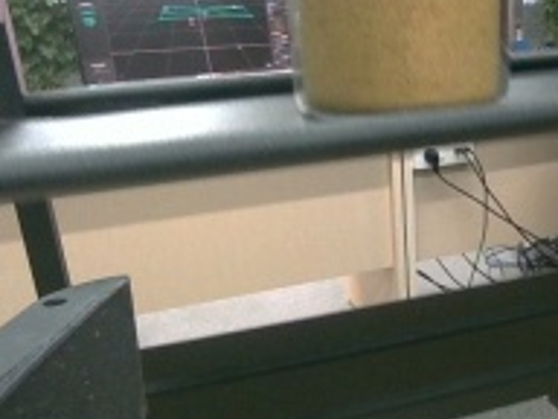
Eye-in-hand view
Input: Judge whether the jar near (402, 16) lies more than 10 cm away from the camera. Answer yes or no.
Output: Yes
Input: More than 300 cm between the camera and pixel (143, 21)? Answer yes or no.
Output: No
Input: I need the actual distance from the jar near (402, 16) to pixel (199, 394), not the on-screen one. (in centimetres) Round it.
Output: About 15 cm
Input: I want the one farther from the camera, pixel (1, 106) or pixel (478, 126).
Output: Pixel (1, 106)
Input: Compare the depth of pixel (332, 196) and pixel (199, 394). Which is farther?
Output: Pixel (332, 196)
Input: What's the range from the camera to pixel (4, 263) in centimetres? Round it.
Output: About 148 cm
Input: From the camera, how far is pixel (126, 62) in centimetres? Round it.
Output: About 193 cm
